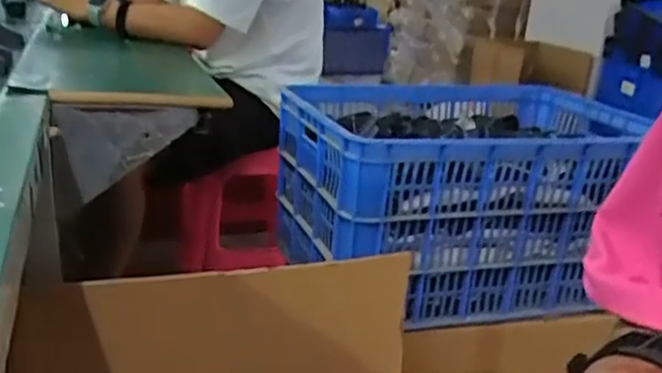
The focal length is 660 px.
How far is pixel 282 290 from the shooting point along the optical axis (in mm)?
754

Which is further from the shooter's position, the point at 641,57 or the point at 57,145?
the point at 641,57

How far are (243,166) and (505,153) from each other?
85.6cm

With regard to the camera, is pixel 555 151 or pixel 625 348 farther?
pixel 555 151

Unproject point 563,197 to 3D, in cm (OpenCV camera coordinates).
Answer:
(34.6, 1.7, 100.2)

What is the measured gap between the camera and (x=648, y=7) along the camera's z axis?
256.6 centimetres

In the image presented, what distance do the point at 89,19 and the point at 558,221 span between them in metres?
1.156

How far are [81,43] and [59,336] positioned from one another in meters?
0.988

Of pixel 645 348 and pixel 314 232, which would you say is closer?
pixel 645 348

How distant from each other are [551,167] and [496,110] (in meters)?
0.318

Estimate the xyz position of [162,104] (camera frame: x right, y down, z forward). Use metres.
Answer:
(-0.234, -0.113, 0.913)

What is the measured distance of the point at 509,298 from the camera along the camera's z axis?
1.037 m

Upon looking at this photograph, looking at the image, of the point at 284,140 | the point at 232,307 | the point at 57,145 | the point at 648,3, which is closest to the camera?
the point at 232,307

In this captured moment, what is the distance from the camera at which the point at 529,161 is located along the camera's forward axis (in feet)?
3.140

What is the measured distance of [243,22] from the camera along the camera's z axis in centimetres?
147.8

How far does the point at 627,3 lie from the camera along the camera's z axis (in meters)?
2.658

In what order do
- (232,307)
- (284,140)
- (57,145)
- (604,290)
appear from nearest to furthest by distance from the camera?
(604,290) → (232,307) → (57,145) → (284,140)

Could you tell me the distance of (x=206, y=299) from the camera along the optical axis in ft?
2.402

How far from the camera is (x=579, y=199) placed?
39.84 inches

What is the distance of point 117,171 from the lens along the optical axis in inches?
36.83

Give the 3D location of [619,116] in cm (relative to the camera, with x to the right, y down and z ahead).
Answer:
(48.6, -11.8, 114.5)

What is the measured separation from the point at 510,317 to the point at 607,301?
70.3 cm

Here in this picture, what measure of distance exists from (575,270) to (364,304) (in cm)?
42.0
